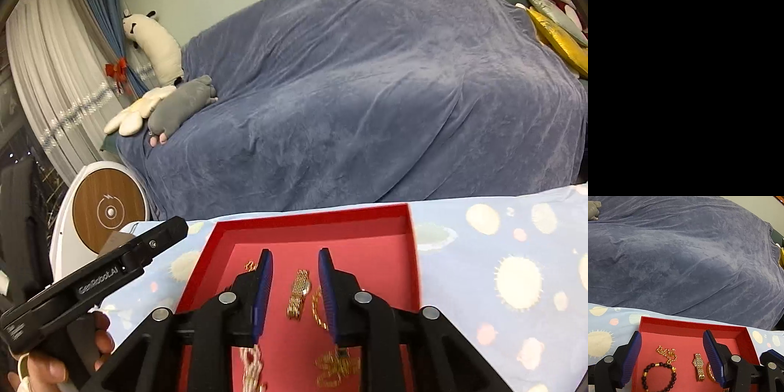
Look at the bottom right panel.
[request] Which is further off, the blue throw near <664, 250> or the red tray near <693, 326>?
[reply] The blue throw
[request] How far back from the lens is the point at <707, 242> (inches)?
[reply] 35.2 in
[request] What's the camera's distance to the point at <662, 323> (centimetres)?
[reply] 23.5 cm
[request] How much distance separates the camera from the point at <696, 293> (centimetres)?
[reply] 72.6 cm
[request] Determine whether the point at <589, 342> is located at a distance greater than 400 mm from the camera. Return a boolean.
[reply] False
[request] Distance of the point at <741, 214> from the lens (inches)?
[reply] 42.1 in
